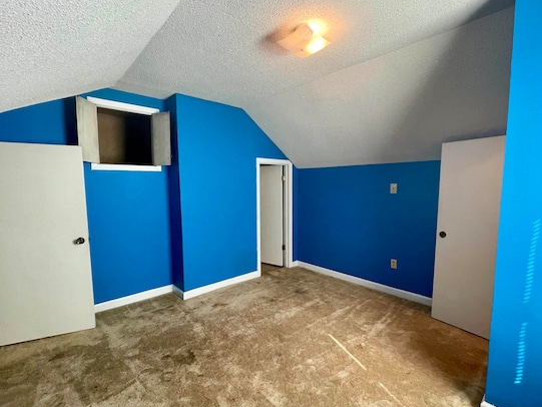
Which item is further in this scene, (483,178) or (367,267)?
(367,267)

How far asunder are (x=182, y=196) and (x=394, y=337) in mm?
2654

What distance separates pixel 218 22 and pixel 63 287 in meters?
2.63

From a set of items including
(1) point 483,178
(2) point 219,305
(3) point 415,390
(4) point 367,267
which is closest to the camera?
(3) point 415,390

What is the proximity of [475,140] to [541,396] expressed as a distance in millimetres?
1903

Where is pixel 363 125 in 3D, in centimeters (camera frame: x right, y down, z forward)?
(105, -88, 288)

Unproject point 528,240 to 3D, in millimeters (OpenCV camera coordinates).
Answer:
(1357, 194, 1316)

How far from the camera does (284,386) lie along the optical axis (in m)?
1.71

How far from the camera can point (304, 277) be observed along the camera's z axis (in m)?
3.89

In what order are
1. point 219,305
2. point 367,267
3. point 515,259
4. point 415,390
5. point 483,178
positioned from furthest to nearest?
point 367,267 → point 219,305 → point 483,178 → point 415,390 → point 515,259

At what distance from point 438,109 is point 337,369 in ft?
7.82

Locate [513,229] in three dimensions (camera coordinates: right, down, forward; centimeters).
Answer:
(132, 14, 136)

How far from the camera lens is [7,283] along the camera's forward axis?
2.18 meters

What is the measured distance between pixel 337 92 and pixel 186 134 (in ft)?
5.82

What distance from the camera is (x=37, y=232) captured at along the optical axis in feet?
7.41

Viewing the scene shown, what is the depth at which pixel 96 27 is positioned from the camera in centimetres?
128

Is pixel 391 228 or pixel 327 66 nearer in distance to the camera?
pixel 327 66

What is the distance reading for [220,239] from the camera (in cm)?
342

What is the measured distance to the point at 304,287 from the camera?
3.48 metres

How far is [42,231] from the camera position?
2274 mm

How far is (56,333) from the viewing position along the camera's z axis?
234 centimetres

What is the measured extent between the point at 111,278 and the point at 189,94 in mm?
2303

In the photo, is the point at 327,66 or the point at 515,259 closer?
the point at 515,259
